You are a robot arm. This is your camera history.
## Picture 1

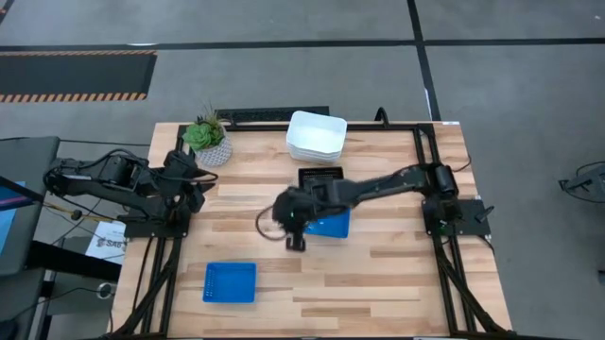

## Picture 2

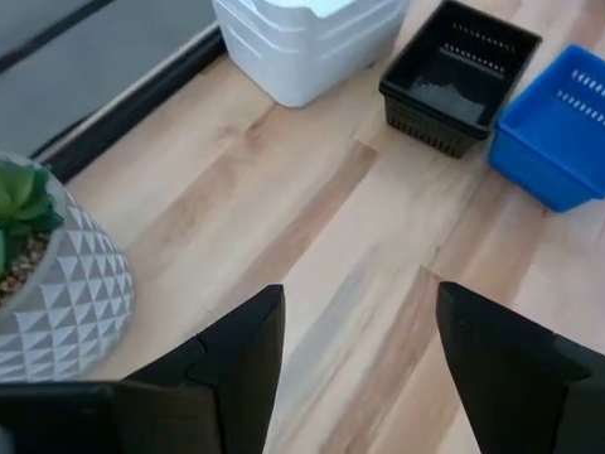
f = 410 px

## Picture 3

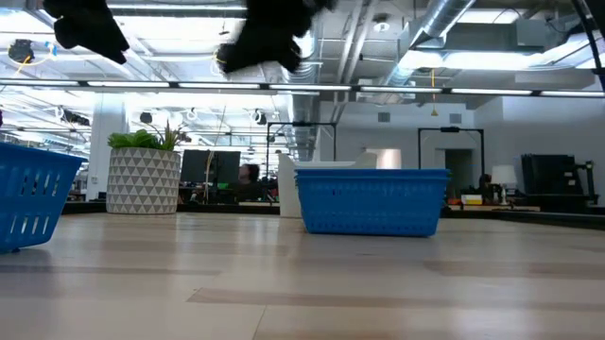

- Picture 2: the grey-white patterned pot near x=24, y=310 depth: 22.3 cm
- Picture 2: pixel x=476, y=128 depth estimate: 35.6 cm
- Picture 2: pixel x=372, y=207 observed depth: 39.0 cm
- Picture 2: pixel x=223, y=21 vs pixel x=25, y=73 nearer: Pixel x=223, y=21
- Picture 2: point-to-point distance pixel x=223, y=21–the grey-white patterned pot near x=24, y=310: 32.7 cm
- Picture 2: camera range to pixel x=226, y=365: 6.4 cm
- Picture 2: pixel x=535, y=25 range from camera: 52.5 cm
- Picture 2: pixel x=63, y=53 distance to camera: 152.4 cm
